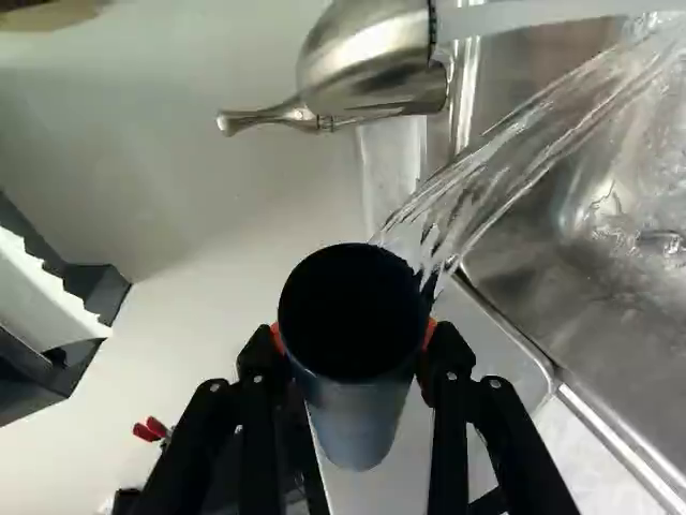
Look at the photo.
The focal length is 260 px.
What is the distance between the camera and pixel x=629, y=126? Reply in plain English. The camera is separated from pixel x=629, y=126 by 310 millimeters.
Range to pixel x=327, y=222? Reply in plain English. Along the camera's viewing axis, pixel x=327, y=222 is 488 millimeters out.
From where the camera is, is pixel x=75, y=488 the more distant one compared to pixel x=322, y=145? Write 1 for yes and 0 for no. 1
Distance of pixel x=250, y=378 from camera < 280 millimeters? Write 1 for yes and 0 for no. 1
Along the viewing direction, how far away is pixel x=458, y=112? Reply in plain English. Judging by eye, pixel x=458, y=112 is 307 millimeters from the camera.
